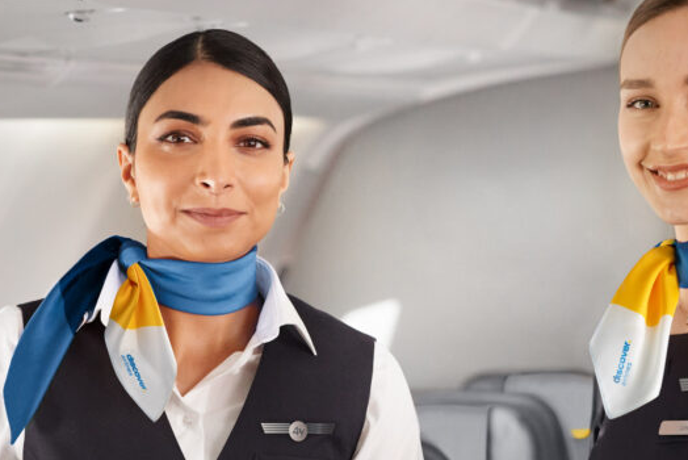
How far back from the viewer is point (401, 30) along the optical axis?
462 centimetres

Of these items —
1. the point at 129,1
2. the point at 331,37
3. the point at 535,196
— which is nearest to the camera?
the point at 129,1

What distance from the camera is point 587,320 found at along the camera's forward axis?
7.50 m

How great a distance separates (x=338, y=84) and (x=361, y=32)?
1.20 metres

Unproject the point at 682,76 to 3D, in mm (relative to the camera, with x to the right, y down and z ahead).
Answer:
(419, -190, 1757)

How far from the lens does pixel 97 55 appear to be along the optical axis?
407cm

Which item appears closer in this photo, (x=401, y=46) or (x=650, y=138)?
(x=650, y=138)

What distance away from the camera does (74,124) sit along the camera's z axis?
16.4 ft

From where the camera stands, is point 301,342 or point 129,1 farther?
point 129,1

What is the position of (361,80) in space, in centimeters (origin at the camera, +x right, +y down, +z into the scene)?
(7, -60, 578)

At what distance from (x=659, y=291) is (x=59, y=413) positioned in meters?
0.82

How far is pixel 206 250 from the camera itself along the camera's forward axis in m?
1.92

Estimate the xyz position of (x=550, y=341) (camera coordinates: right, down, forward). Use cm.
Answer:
(111, 59, 756)

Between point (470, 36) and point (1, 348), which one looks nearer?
point (1, 348)

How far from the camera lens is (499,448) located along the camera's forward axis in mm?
4223

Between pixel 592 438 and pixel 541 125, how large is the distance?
18.7ft

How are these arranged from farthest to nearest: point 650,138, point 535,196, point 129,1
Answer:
point 535,196 > point 129,1 > point 650,138

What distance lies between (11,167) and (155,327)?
118 inches

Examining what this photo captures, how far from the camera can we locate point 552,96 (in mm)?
7531

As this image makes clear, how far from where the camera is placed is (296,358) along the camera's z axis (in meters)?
2.00

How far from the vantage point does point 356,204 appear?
7518mm

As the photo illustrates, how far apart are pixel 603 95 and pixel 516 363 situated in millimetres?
1498

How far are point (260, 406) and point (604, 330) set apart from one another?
1.57 feet
